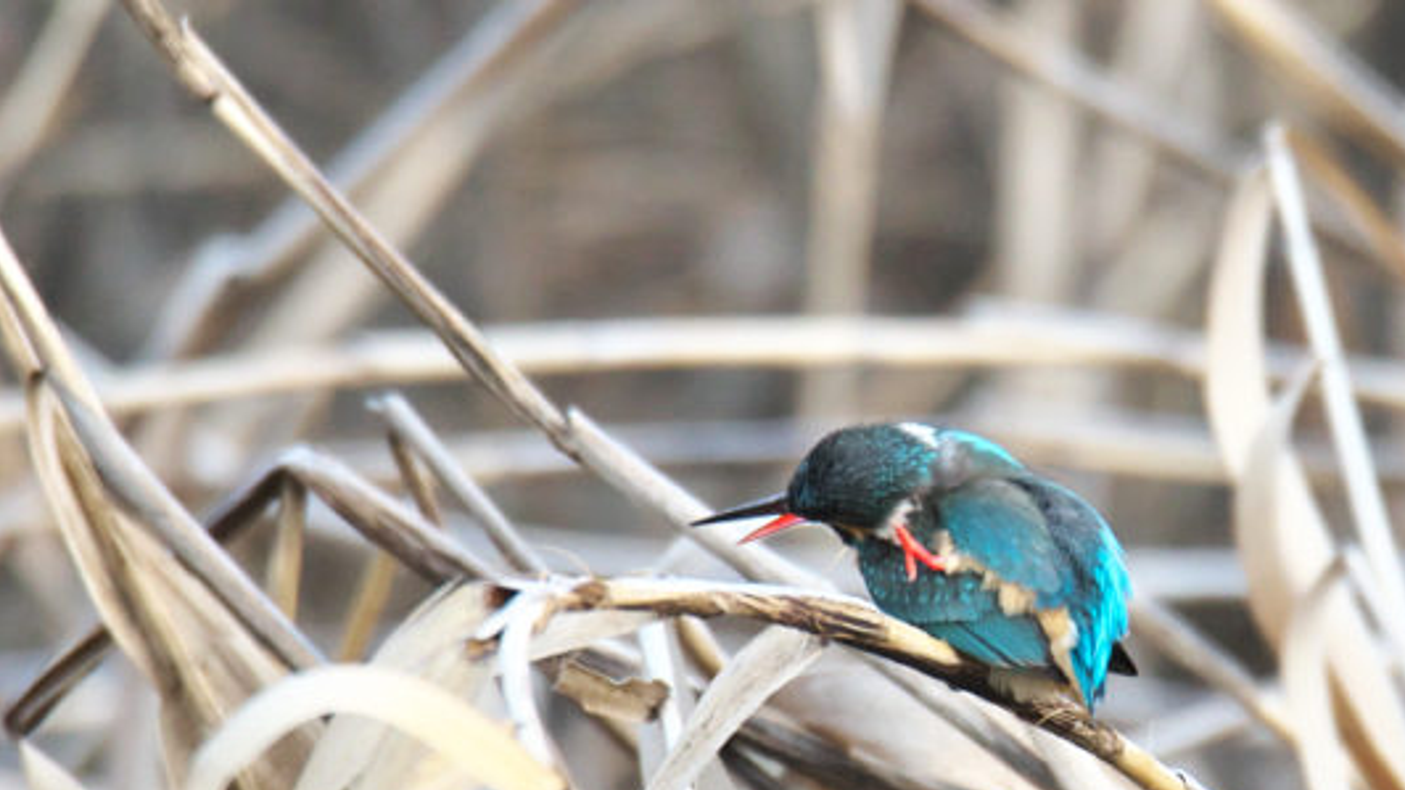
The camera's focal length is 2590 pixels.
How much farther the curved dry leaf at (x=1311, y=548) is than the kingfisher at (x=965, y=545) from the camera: 13.9 cm.
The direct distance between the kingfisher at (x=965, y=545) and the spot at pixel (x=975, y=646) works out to 2.9 cm.
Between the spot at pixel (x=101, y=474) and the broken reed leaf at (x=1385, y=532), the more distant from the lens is the broken reed leaf at (x=1385, y=532).
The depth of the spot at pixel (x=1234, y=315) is 83.5 cm.
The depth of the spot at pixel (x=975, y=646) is 64.1 cm.
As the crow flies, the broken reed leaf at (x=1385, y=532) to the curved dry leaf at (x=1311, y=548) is 4.1 cm.
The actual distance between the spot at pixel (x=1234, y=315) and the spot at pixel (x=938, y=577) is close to 22.4 cm.
